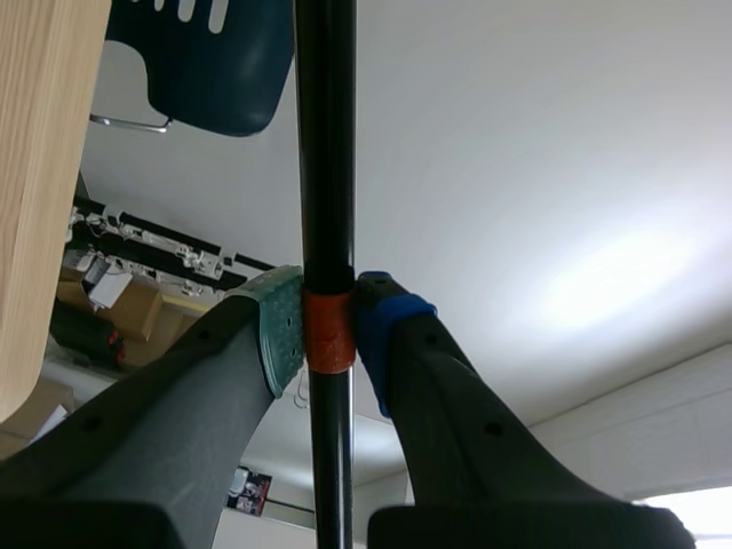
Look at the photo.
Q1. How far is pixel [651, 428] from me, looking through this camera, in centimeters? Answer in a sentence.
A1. From the lens, pixel [651, 428] is about 202.3 cm away.

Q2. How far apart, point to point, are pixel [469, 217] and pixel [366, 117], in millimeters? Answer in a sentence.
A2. Taking depth into account, pixel [469, 217] and pixel [366, 117] are 477 mm apart.

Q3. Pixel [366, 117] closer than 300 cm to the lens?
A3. yes

